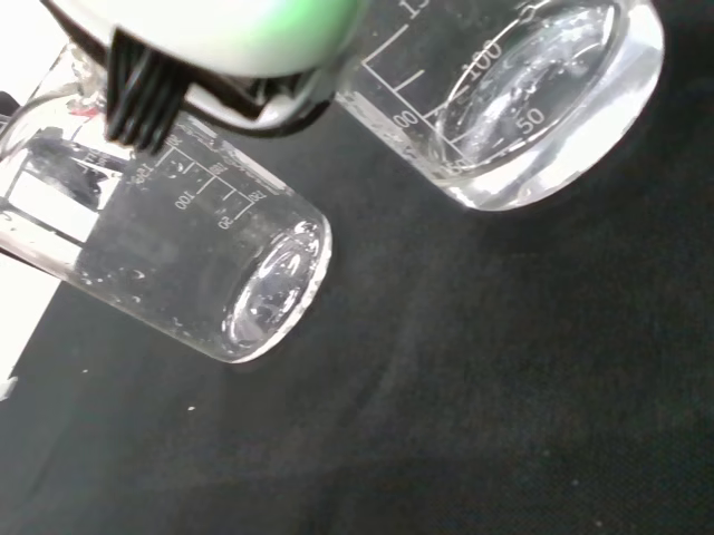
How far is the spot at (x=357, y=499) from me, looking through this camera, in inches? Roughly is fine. 6 inches
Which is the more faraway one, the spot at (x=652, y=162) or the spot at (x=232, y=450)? the spot at (x=232, y=450)
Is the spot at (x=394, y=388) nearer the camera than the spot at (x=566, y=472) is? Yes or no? no
